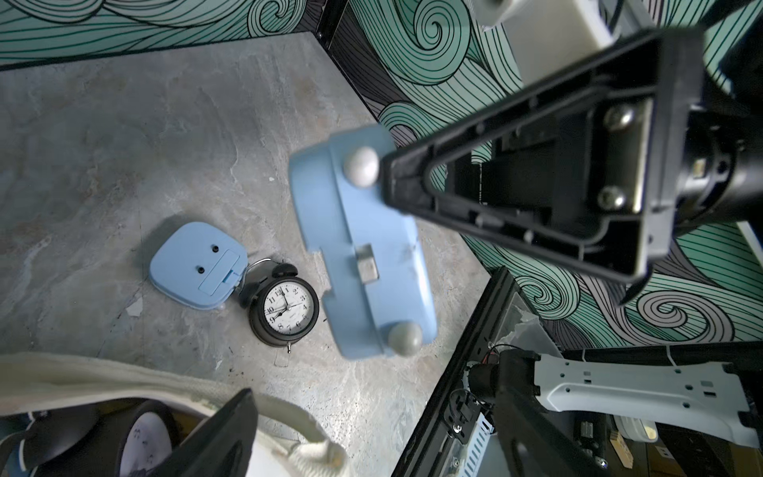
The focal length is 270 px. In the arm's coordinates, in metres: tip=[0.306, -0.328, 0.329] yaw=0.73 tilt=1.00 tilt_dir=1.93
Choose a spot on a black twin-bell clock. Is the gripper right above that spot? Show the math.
Black twin-bell clock: pixel (285, 309)
Spot straight below the gripper: (254, 381)
Offset right in the image: about 0.021 m
Offset up in the image: about 0.085 m
Image right, in the arm's axes = (cos(yaw), sin(yaw)) = (cos(0.73), sin(0.73)) = (0.745, 0.667)
Image up, in the arm's axes = (-sin(yaw), cos(yaw)) = (-0.667, 0.745)
Move = offset right * image right + offset up * image up = 0.021 * (0.745, 0.667) + 0.085 * (-0.667, 0.745) = (-0.041, 0.077) m
Target = tip + move = (0.306, -0.328) + (-0.041, 0.077) = (0.265, -0.251) m
Distance to move = sqrt((-0.041)^2 + 0.077^2) = 0.087 m
Lined up (within 0.02 m)? 0.087 >= 0.02, so no
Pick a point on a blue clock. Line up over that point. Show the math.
Blue clock: pixel (193, 265)
Spot straight below the gripper: (254, 381)
Offset right in the image: about -0.096 m
Offset up in the image: about 0.121 m
Image right, in the arm's axes = (cos(yaw), sin(yaw)) = (cos(0.73), sin(0.73)) = (0.745, 0.667)
Image up, in the arm's axes = (-sin(yaw), cos(yaw)) = (-0.667, 0.745)
Move = offset right * image right + offset up * image up = -0.096 * (0.745, 0.667) + 0.121 * (-0.667, 0.745) = (-0.152, 0.026) m
Target = tip + move = (0.306, -0.328) + (-0.152, 0.026) = (0.154, -0.302) m
Distance to move = sqrt((-0.152)^2 + 0.026^2) = 0.154 m
Lined up to begin with (within 0.02 m)? 0.154 >= 0.02, so no
